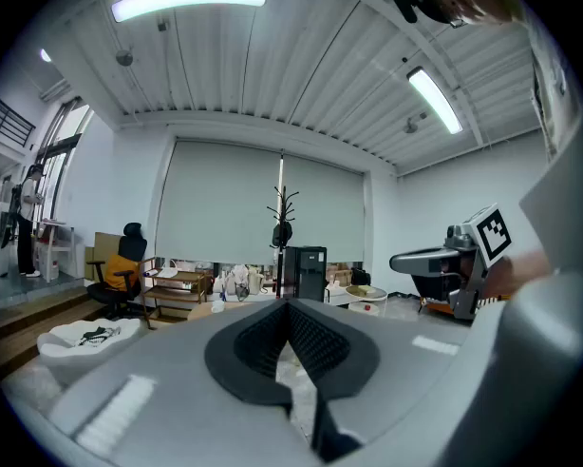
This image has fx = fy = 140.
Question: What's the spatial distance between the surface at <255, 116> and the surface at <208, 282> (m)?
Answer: That's roughly 2.566 m.

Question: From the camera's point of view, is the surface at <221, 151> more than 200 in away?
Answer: no

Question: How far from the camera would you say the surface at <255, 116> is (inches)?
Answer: The surface at <255, 116> sits about 72.2 in away.

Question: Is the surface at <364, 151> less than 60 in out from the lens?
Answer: no

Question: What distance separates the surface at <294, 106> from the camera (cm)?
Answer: I'd say 163.9 cm.

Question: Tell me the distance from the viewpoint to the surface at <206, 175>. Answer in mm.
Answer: I'd say 1876 mm.

